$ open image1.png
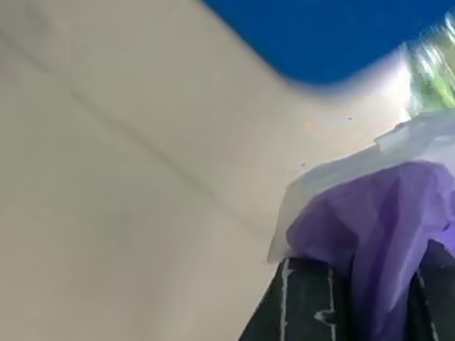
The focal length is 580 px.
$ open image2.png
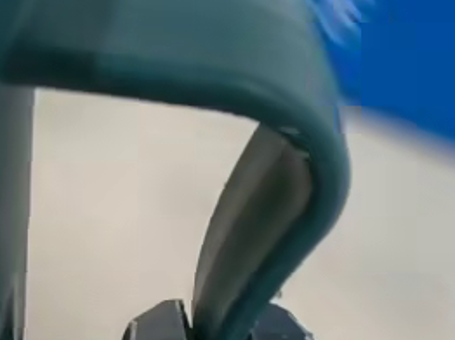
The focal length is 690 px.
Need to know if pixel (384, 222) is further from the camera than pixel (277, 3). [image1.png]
No.

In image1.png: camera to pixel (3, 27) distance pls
28.5 cm.

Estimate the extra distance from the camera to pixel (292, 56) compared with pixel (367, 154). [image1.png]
30.8 cm.

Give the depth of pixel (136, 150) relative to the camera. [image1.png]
30.0 cm.

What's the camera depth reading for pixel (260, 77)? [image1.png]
40.9 cm.

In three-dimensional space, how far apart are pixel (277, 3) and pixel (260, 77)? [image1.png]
5.8 cm.

